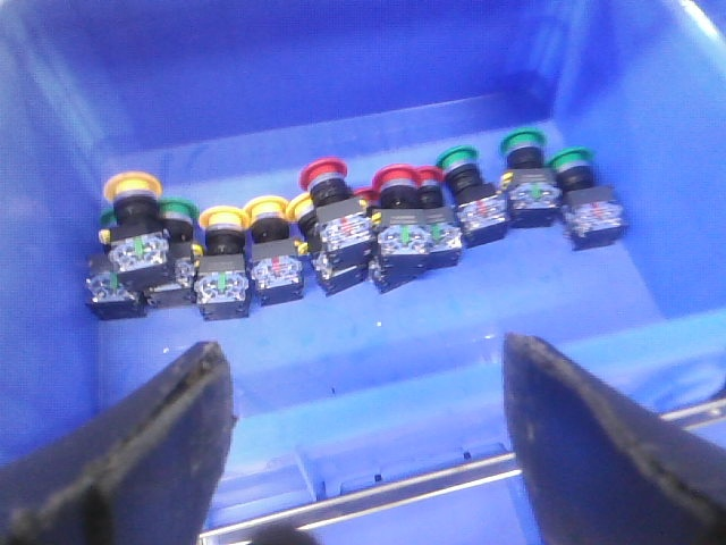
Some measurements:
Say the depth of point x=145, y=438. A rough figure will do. Roughly 0.07 meters.
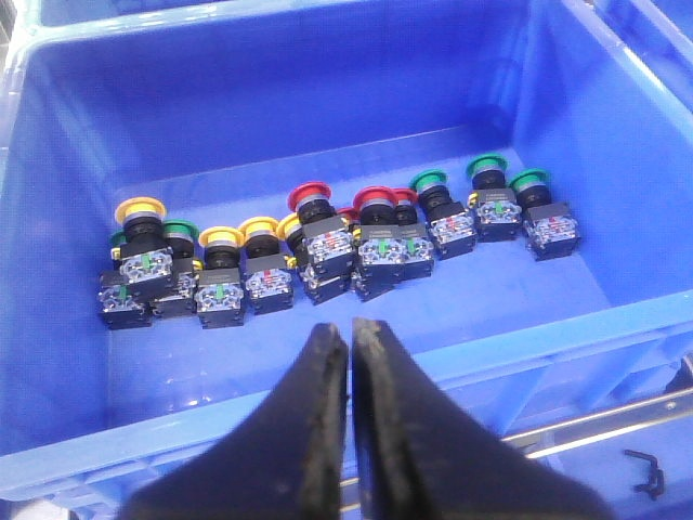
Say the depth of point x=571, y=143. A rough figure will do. Roughly 0.44 meters.
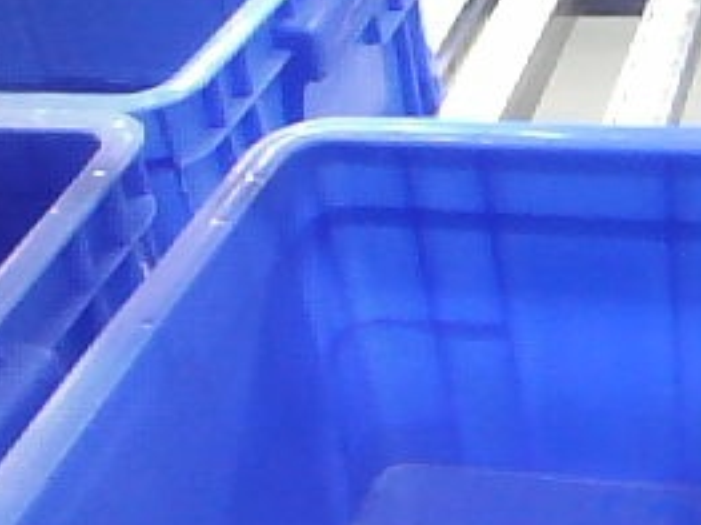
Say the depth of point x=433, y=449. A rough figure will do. Roughly 0.54 meters.
